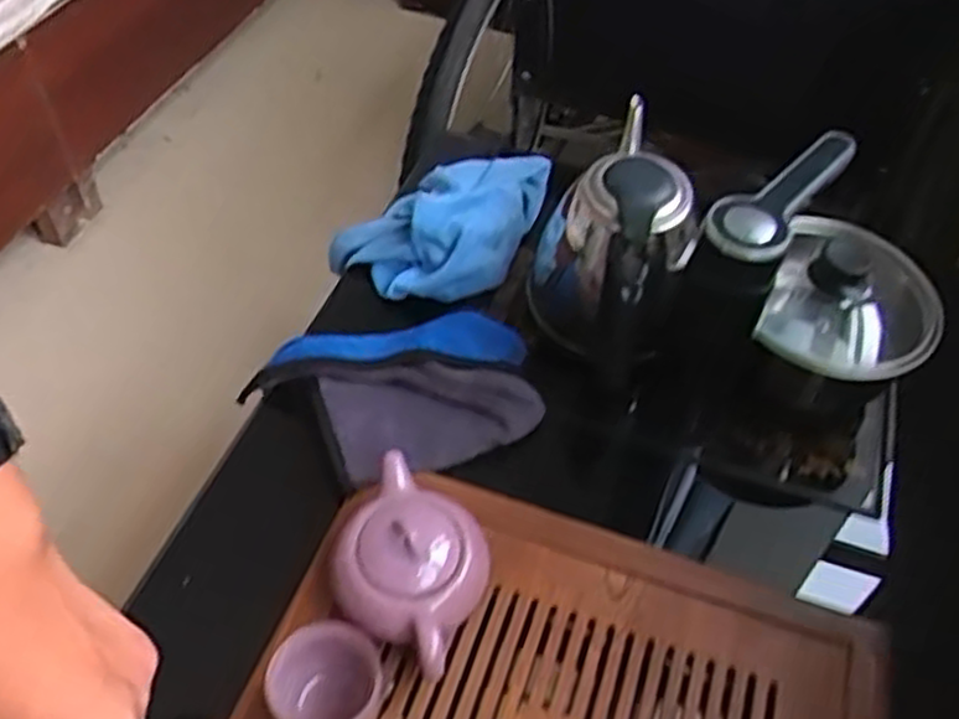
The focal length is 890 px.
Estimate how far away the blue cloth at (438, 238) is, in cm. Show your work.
Opposite edges: (372, 284), (551, 162)
Actual size ≈ 20.0 cm
Size in pixels = √((551 - 372)² + (284 - 162)²) = 217 px
Distance from the camera = focal length · actual size / size in pixels = 890 · 20.0 / 217 = 82.0 cm
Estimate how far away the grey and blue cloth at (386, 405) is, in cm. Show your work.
Opposite edges: (240, 403), (525, 343)
Actual size ≈ 23.0 cm
Size in pixels = √((525 - 240)² + (403 - 343)²) = 291 px
Distance from the camera = focal length · actual size / size in pixels = 890 · 23.0 / 291 = 70.3 cm
